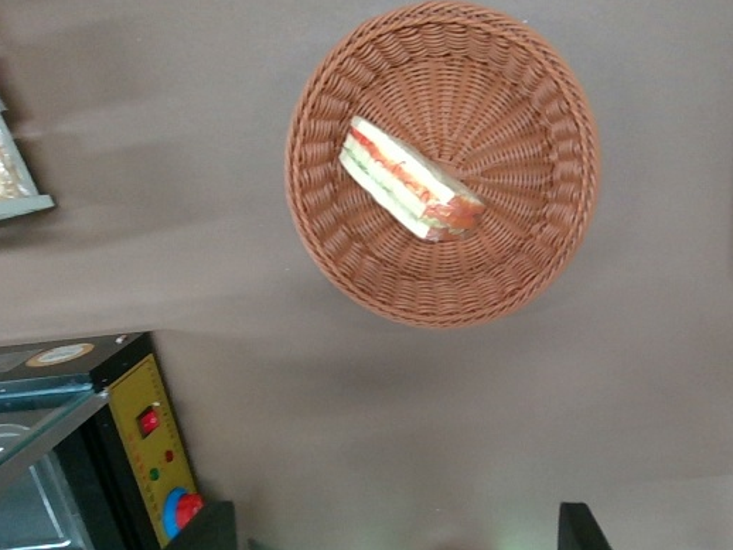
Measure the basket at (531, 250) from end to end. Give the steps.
Actual span ≈ 29.3 cm
Endpoints: (329, 279), (555, 53)
Apparent span = √((555 − 329)² + (279 − 53)²) = 320 px
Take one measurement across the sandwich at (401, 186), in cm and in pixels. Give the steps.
Actual span ≈ 5.8 cm
Endpoints: (385, 210), (424, 156)
Apparent span = √((424 − 385)² + (210 − 156)²) = 67 px
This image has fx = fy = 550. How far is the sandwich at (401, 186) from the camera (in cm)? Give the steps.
Distance from the camera = focal length × actual span ÷ apparent span = 550 × 5.8 ÷ 67 = 47.6 cm
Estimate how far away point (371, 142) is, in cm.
50.0
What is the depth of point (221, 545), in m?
0.140
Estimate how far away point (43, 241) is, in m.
0.586
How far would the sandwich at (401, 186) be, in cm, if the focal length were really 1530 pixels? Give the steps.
Distance from the camera = focal length × actual span ÷ apparent span = 1530 × 5.8 ÷ 67 = 132.4 cm
